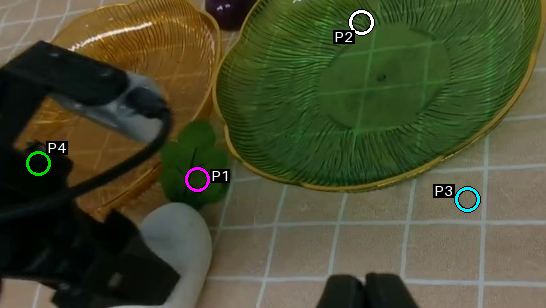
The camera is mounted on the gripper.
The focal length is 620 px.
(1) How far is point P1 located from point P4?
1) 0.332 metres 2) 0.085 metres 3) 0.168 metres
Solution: 3
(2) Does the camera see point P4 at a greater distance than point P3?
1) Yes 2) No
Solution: 2
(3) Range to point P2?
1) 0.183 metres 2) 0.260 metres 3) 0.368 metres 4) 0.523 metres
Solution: 4
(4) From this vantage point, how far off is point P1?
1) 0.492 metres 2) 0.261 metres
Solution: 1
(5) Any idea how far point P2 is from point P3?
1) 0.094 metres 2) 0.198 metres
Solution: 2
